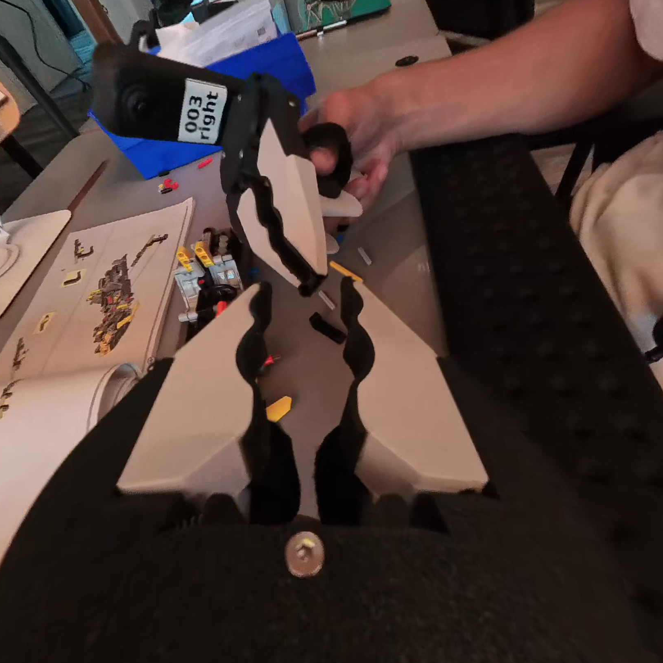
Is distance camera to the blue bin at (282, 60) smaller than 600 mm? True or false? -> true
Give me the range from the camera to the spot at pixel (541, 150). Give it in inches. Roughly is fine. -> Close to 53 in.
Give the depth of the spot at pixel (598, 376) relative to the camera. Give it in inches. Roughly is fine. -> Depth: 7 in.
